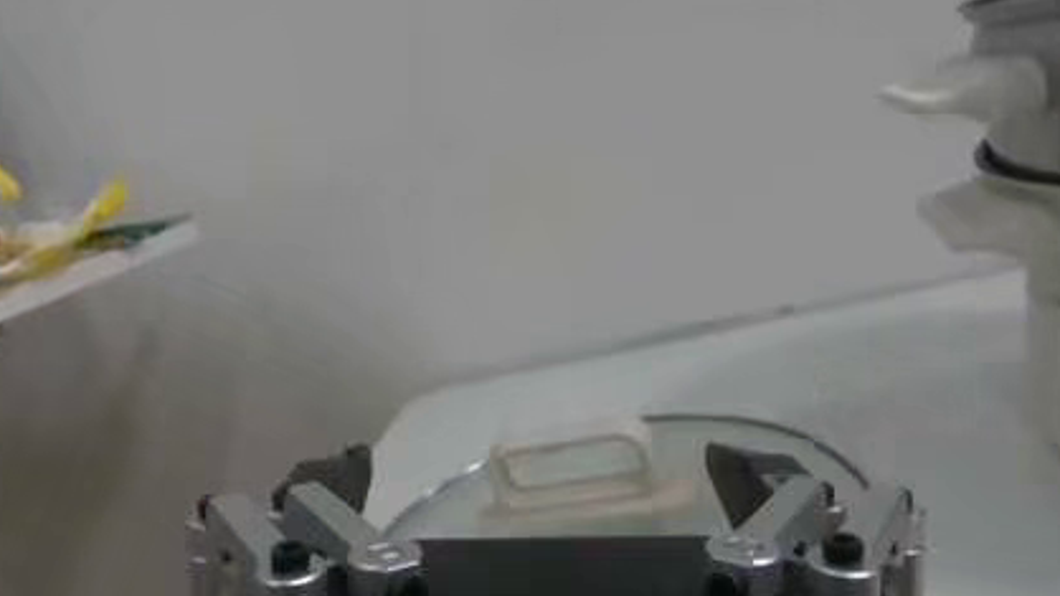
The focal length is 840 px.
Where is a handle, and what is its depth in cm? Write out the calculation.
Position in the image: (982, 84)
Edge pixels: (881, 90), (1046, 90)
Apparent size = 1046 − 881 = 165 px
Real size ≈ 7.0 cm
Depth = focal length × real size ÷ apparent size = 840 × 7.0 ÷ 165 = 35.6 cm
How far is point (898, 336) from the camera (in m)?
0.598
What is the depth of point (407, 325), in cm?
78.5
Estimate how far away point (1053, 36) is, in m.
0.313
